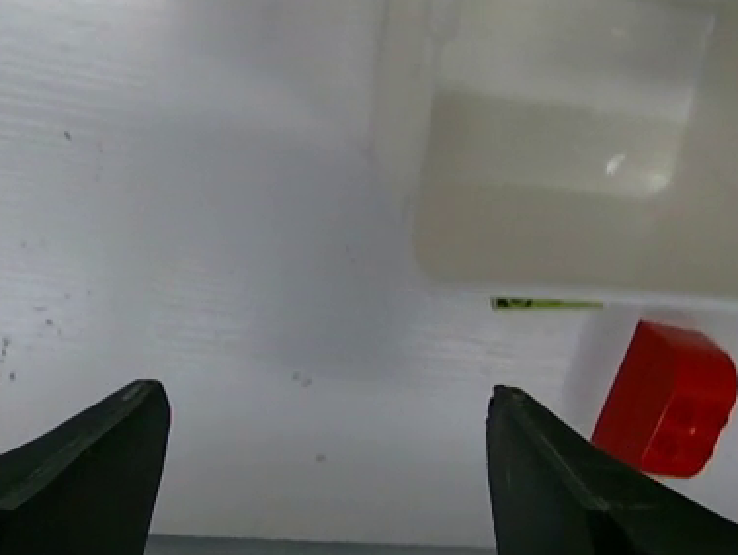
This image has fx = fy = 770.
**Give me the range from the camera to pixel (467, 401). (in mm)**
Along the camera's viewing axis, pixel (467, 401) is 340 mm out.

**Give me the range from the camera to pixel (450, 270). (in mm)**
Along the camera's viewing axis, pixel (450, 270) is 223 mm out.

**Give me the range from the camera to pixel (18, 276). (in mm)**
Along the camera's viewing axis, pixel (18, 276) is 285 mm out.

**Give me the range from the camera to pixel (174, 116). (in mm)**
Along the camera's viewing axis, pixel (174, 116) is 276 mm out.

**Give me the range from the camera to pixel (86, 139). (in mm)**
Along the camera's viewing axis, pixel (86, 139) is 273 mm out.

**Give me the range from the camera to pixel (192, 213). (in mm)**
Along the camera's viewing axis, pixel (192, 213) is 289 mm out.

